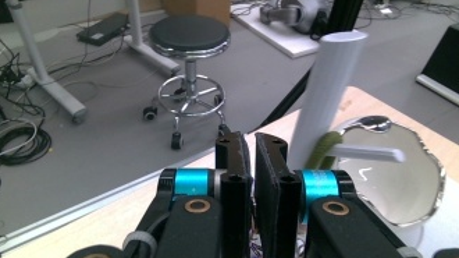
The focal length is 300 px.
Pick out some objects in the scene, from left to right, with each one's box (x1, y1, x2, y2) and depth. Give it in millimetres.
black flat box: [76, 13, 128, 46]; 2054 mm
black round stool: [143, 15, 231, 149]; 1113 mm
white cylindrical tube: [288, 31, 367, 170]; 143 mm
round silver-rimmed mirror: [337, 116, 445, 226]; 346 mm

